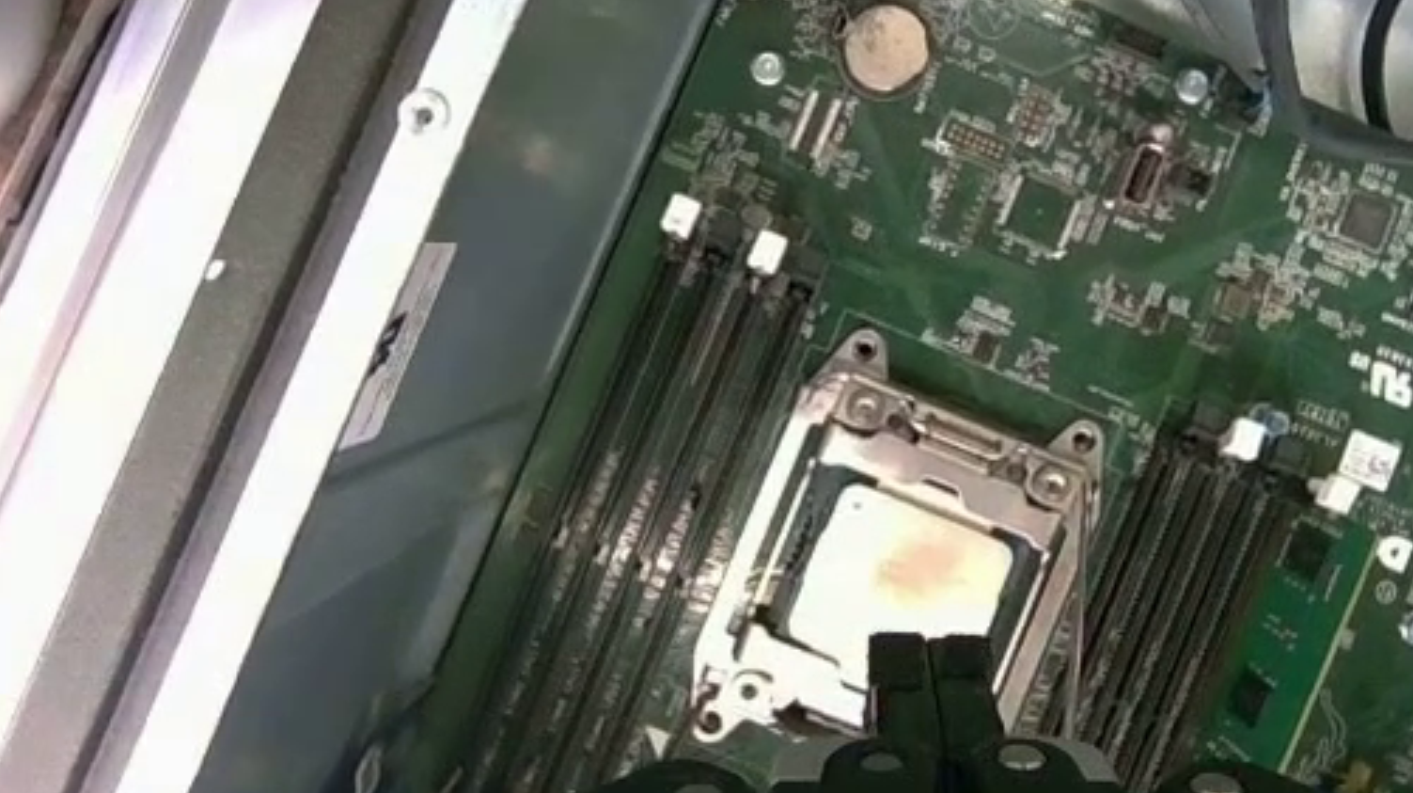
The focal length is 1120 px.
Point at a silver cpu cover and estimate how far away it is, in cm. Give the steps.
Position in the image: (909, 517)
Endpoints: (749, 520), (1051, 640)
Apparent size = sqrt((1051 - 749)^2 + (640 - 520)^2) = 325 px
True size ≈ 7.6 cm
Distance from the camera = focal length * true size / apparent size = 1120 * 7.6 / 325 = 26.2 cm
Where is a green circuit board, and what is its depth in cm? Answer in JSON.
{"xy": [1349, 300], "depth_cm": 26.8}
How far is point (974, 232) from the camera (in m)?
0.264
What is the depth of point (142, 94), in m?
0.282
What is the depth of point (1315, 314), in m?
0.267
